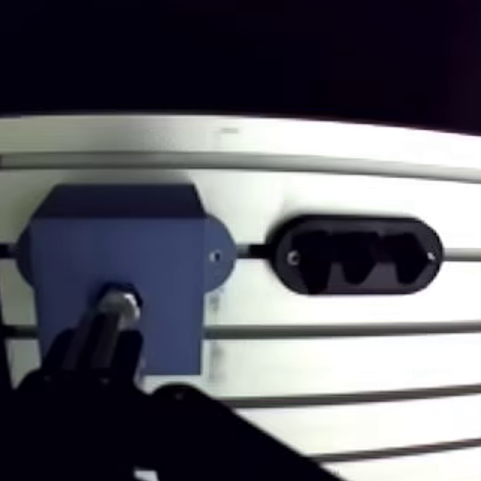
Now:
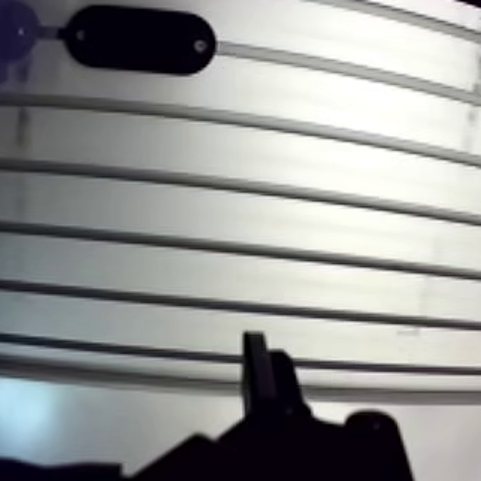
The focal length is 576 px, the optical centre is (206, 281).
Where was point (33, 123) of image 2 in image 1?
[228, 357]
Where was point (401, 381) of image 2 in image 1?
out of view
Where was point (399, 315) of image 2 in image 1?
out of view
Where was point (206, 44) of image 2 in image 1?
[435, 257]
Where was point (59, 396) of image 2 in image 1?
out of view
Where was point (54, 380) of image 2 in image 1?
out of view
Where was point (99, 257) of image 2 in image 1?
hidden
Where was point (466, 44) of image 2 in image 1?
out of view
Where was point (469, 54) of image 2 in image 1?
out of view
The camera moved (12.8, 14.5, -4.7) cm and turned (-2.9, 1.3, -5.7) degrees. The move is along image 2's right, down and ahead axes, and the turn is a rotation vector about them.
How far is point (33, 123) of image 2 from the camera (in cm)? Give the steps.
Same point in image 1: (228, 357)
Lens distortion: too large to triangulate
Estimated depth: about 39.4 cm
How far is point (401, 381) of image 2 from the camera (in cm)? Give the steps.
Same point in image 1: out of view, so can't triangulate
Estimated depth: about 51.2 cm
